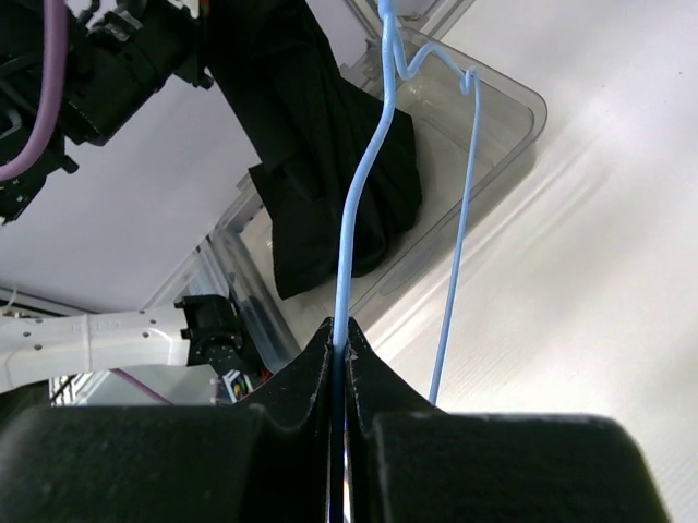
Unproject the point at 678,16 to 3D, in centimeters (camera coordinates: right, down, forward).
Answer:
(36.0, -27.1, 46.3)

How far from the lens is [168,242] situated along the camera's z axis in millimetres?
795

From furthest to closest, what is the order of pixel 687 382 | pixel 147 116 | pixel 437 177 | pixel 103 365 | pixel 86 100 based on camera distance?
pixel 147 116 > pixel 437 177 > pixel 103 365 > pixel 687 382 > pixel 86 100

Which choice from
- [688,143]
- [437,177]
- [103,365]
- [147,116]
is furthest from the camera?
[147,116]

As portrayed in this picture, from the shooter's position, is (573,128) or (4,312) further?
(4,312)

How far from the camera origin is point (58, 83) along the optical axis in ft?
0.879

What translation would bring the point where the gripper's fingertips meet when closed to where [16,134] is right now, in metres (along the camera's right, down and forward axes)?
(-0.211, -0.105, 0.124)

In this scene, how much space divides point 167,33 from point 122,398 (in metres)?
0.716

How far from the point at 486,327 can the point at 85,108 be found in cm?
41.5

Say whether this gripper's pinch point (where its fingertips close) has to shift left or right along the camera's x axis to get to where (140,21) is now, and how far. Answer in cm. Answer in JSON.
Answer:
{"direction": "left", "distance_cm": 15.0}

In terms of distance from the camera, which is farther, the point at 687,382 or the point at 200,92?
the point at 200,92

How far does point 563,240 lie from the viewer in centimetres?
45.1

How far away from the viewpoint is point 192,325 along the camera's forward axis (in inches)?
20.43

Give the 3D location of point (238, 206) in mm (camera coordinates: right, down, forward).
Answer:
(-205, -109, 792)

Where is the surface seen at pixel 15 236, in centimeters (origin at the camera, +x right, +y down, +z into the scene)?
(-51.8, -4.4, 65.7)

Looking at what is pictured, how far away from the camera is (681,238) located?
0.392m

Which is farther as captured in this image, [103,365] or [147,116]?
[147,116]

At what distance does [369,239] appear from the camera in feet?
1.723

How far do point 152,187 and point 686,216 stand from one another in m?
0.723

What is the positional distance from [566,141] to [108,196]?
0.669 meters

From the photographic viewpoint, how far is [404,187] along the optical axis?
504mm

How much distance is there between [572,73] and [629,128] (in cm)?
10.8

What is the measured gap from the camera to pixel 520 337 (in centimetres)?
44.3

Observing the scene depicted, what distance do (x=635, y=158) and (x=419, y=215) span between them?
0.245 metres

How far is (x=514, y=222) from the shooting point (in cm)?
49.0

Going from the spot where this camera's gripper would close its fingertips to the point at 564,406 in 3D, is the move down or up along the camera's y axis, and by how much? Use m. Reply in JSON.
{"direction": "down", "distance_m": 0.114}

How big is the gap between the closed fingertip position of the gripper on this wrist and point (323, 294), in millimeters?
468
